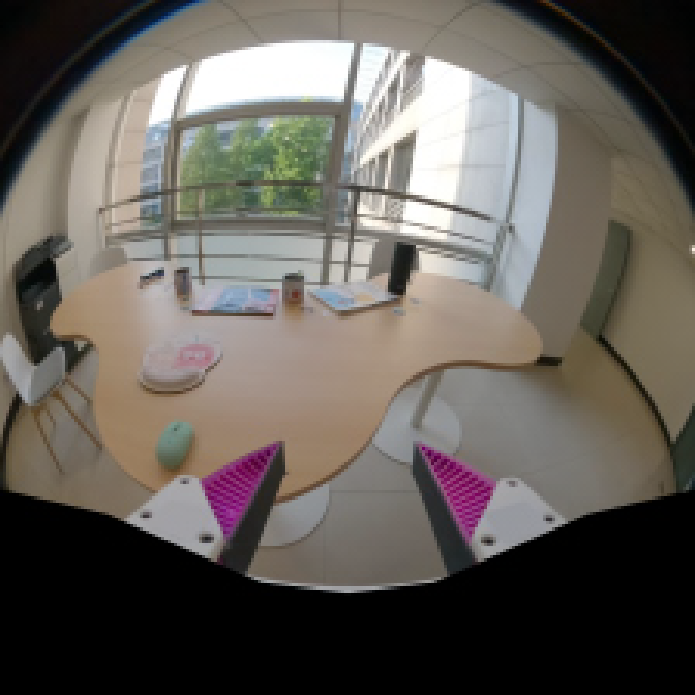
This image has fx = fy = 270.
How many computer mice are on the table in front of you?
There is one mouse on the table.
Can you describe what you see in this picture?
I see a curvy wooden table with a green mouse, a pink pad, cups, magazines and a black cylinder on it, in a room with a big window overlooking trees and buildings.
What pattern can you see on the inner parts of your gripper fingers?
They have a row of parallel magenta ribs.
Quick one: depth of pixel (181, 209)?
1.89 m
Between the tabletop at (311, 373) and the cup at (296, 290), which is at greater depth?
The cup
